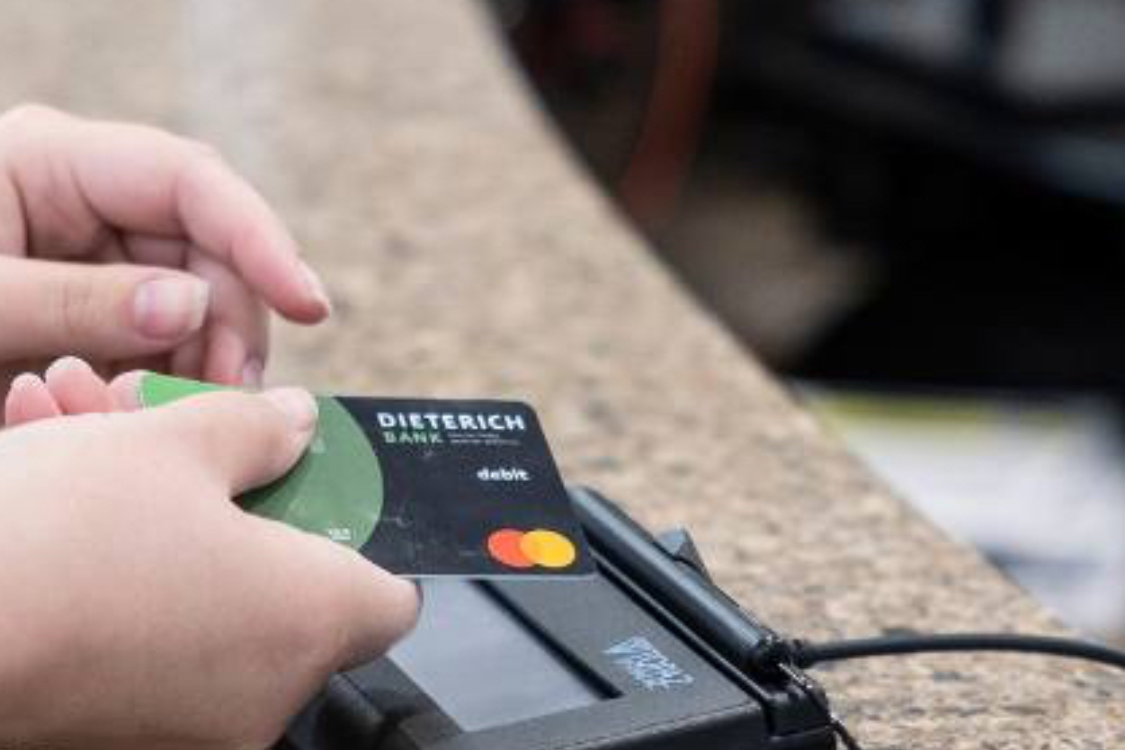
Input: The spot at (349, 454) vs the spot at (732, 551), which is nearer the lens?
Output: The nearer one is the spot at (349, 454).
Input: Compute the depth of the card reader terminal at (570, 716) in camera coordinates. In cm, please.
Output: Depth: 77.9 cm.
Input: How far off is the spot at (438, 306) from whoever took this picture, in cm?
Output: Depth: 116.9 cm.
